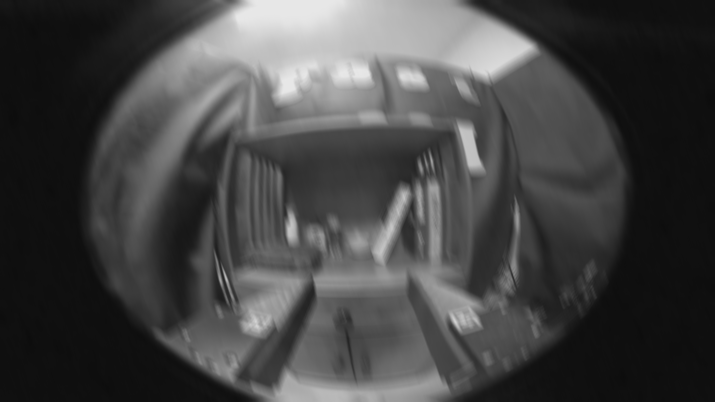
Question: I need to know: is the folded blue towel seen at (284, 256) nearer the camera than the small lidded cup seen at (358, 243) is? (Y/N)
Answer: Y

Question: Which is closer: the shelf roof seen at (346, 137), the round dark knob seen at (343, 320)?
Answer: the round dark knob

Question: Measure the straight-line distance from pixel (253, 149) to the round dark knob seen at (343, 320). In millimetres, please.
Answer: 545 mm

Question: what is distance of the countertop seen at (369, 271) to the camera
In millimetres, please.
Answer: 423 mm

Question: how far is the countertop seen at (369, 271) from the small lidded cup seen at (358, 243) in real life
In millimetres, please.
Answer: 176 mm

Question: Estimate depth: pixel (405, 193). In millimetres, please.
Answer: 532 mm

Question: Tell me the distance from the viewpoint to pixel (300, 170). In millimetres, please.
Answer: 717 mm

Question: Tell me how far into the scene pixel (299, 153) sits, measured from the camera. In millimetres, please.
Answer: 543 mm

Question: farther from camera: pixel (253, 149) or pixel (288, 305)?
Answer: pixel (253, 149)

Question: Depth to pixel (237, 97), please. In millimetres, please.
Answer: 683 mm

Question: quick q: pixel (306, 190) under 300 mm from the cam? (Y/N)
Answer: N

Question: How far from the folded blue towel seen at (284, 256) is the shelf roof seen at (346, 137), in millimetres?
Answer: 378 mm

